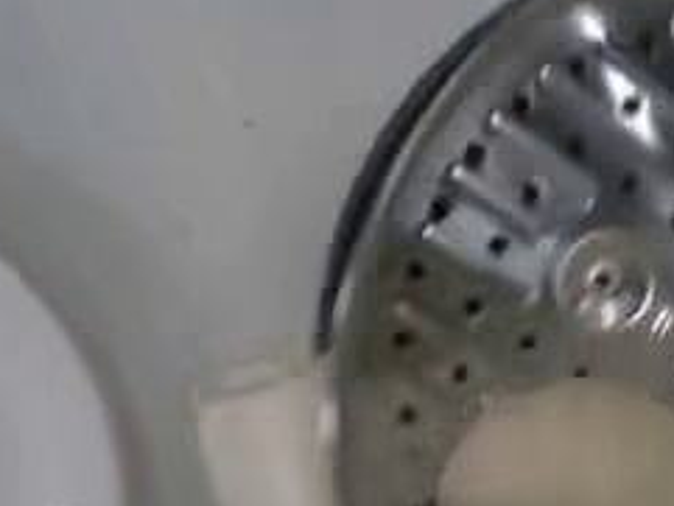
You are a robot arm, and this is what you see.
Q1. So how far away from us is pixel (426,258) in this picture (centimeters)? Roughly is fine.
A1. 33 centimeters

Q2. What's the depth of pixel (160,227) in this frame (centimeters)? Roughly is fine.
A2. 47 centimeters

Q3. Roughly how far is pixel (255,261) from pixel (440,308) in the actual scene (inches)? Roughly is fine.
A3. 7 inches

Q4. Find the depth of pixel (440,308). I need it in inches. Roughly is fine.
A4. 13 inches

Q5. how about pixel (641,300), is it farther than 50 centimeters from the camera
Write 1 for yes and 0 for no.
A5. 0

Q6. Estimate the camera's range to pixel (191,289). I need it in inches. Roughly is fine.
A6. 19 inches

